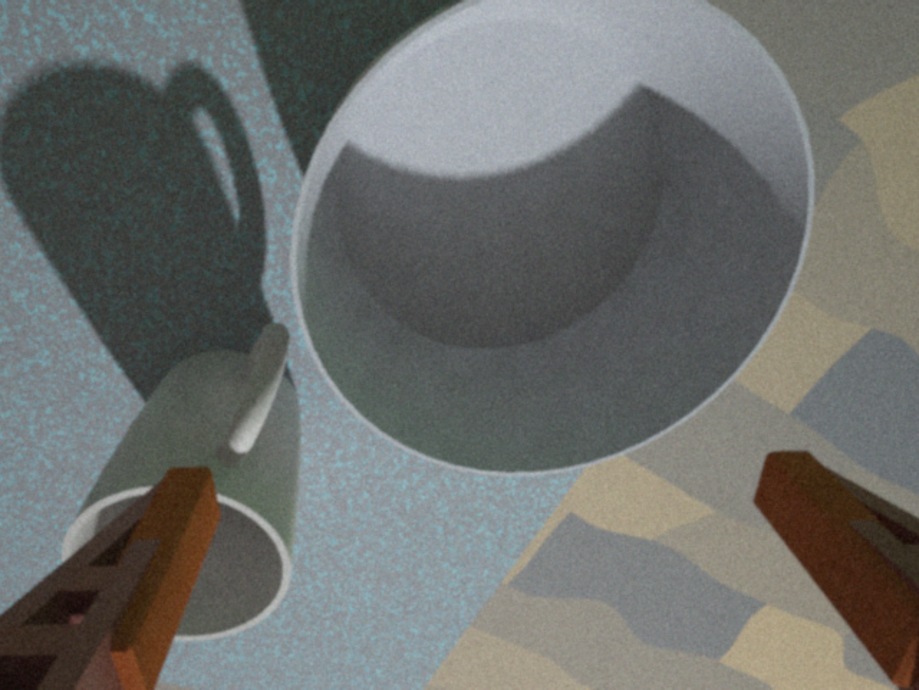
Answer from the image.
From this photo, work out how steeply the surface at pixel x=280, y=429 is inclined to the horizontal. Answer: 87 degrees
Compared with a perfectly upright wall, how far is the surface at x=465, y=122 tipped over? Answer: 90 degrees
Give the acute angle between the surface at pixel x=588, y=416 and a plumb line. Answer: 3 degrees
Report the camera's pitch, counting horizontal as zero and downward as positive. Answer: 60 degrees
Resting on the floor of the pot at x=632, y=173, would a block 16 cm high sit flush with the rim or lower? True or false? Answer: false
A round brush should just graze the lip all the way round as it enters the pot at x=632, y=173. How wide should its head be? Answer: 16 cm
